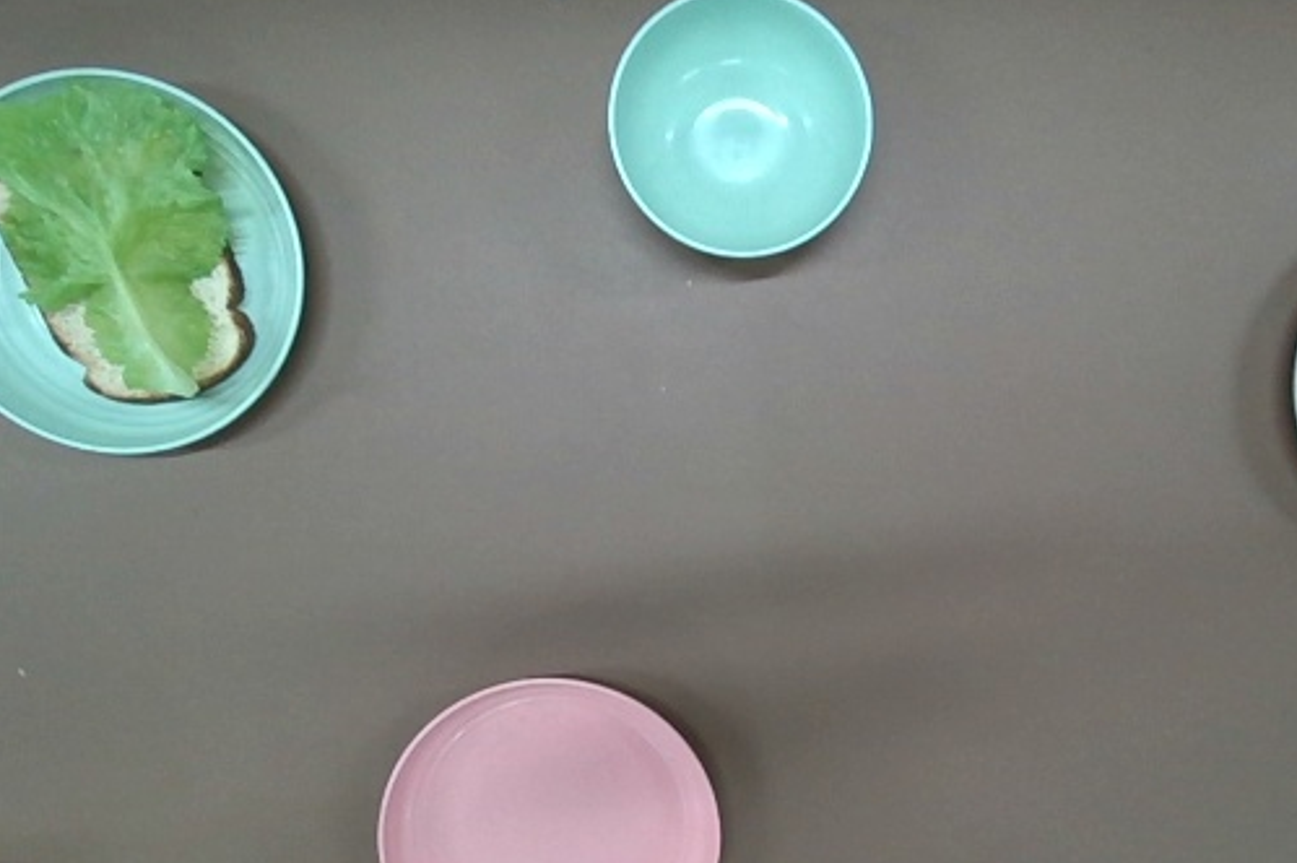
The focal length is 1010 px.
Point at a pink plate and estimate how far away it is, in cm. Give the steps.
Location: (547, 835)
Edge pixels: (380, 838), (718, 838)
Size in pixels = 718 - 380 = 338 px
Actual size ~ 19.6 cm
Depth = focal length * actual size / size in pixels = 1010 * 19.6 / 338 = 58.6 cm
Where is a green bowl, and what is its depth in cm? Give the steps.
Location: (736, 102)
Edge pixels: (609, 120), (872, 120)
Size in pixels = 872 - 609 = 263 px
Actual size ~ 13.5 cm
Depth = focal length * actual size / size in pixels = 1010 * 13.5 / 263 = 51.8 cm
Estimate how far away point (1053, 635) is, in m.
0.609
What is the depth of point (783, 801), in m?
0.614
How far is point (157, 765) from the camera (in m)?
0.588
